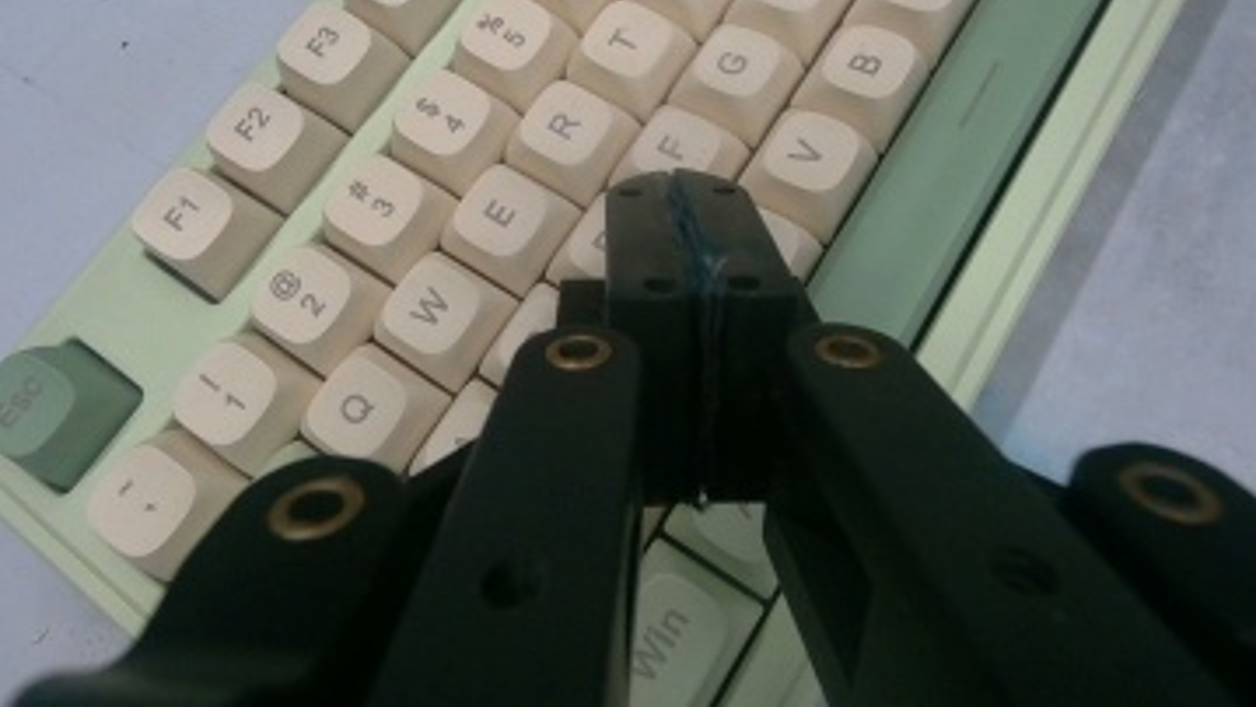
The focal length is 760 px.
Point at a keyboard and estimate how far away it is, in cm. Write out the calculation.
Position in the image: (858, 36)
Edges: (49, 313), (1176, 4)
Span in pixels = √((1176 − 49)² + (313 − 4)²) = 1169 px
Actual span ≈ 20.4 cm
Depth = focal length × actual span ÷ span in pixels = 760 × 20.4 ÷ 1169 = 13.3 cm
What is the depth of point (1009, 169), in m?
0.12
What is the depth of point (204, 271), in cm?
12.7
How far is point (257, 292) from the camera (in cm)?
12.1
